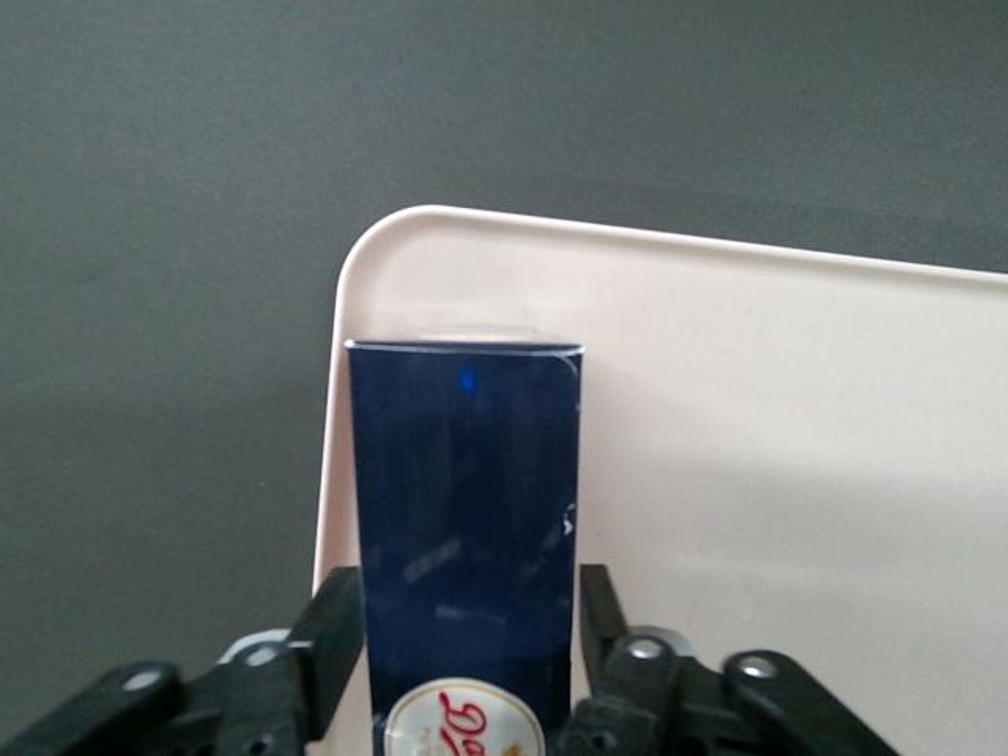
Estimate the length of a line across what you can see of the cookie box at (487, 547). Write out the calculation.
Real span ~ 4.6 cm
Opposite edges: (361, 547), (574, 547)
Span in pixels = 574 - 361 = 213 px
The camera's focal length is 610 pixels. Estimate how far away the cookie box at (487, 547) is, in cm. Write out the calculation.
Distance = focal length * real span / span in pixels = 610 * 4.6 / 213 = 13.2 cm
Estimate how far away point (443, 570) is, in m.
0.13
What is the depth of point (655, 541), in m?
0.23
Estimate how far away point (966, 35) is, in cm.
21.1
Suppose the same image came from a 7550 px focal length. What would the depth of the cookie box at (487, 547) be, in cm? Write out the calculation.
Distance = focal length * real span / span in pixels = 7550 * 4.6 / 213 = 163.1 cm
